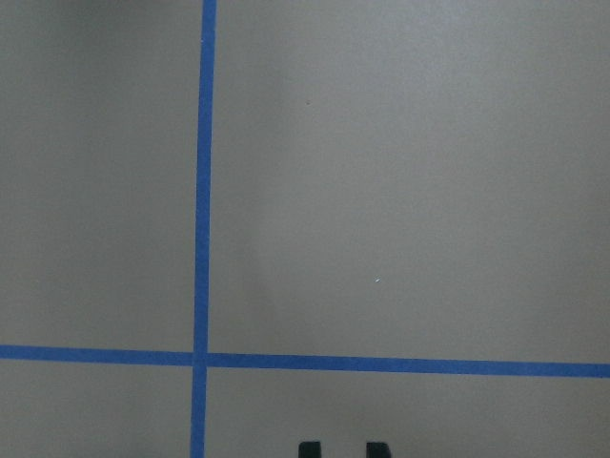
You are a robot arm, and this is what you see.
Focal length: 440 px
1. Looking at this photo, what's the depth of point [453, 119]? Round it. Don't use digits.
thirty-two centimetres
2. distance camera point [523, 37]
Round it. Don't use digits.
thirty-two centimetres
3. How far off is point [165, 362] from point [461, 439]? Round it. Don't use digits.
twenty-two centimetres
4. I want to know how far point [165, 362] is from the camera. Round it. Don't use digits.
thirty-one centimetres
